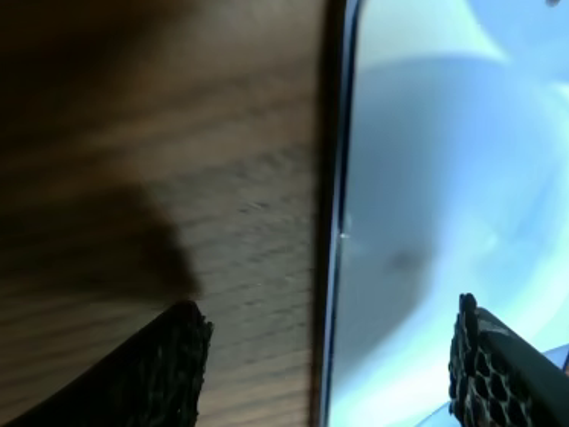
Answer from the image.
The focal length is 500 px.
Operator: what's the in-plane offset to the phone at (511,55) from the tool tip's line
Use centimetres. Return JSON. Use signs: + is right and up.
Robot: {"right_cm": 3.2, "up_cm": 4.9}
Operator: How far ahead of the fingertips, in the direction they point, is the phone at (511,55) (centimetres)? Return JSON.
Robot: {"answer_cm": 1.5}
